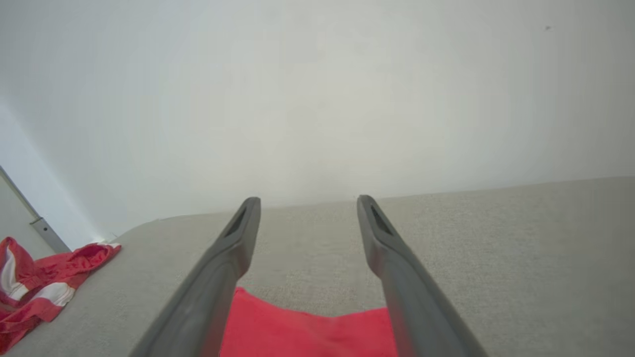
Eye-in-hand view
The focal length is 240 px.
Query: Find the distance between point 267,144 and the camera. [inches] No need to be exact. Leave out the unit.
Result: 24
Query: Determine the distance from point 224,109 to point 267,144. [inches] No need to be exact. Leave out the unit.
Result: 5
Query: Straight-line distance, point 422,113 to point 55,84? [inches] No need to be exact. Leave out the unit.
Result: 42
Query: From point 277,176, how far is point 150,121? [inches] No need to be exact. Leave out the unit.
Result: 16
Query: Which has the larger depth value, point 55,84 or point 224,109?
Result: point 55,84
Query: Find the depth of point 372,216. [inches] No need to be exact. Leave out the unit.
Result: 4
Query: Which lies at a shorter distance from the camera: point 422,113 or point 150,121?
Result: point 422,113
